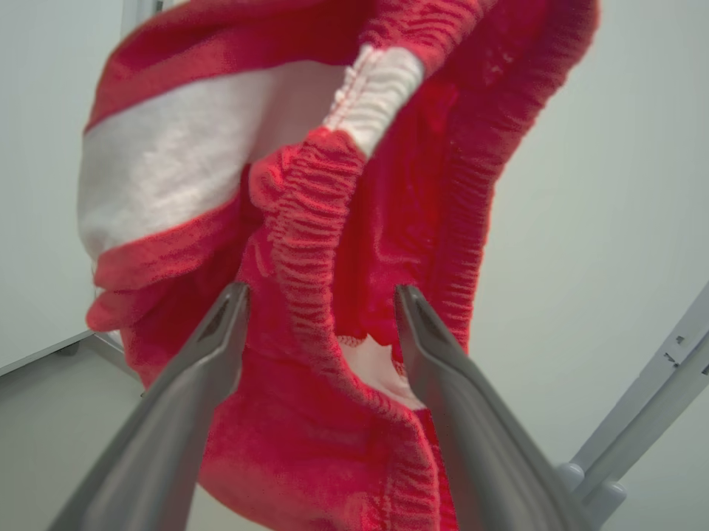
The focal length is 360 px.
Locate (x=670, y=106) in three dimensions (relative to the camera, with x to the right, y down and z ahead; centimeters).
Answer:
(37.9, -19.2, 46.5)

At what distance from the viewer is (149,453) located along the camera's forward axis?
0.058 m

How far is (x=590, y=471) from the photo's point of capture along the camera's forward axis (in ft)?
1.984

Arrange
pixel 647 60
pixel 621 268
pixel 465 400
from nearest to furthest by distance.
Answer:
pixel 465 400 < pixel 647 60 < pixel 621 268

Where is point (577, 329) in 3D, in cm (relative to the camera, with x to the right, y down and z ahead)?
(31.9, 9.2, 56.0)

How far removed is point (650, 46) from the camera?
17.81 inches

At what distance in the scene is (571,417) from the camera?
593 millimetres

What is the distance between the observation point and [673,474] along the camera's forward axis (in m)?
0.570

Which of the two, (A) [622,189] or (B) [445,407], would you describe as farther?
(A) [622,189]

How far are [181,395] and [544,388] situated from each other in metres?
0.637

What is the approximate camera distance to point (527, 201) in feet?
1.746

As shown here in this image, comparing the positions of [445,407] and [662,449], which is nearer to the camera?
[445,407]

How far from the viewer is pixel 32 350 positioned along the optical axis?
567mm

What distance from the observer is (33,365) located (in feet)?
2.099

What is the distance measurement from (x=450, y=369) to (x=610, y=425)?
654 mm

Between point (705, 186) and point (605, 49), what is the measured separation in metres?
0.209

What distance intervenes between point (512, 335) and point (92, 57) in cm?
76.2

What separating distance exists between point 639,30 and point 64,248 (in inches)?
34.25

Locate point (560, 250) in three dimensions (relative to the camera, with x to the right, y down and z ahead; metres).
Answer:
(0.285, -0.021, 0.539)

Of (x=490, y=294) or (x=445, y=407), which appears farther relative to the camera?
(x=490, y=294)

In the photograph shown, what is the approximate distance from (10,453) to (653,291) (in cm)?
97.9

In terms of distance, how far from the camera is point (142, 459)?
5.7cm

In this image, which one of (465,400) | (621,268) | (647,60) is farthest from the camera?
(621,268)
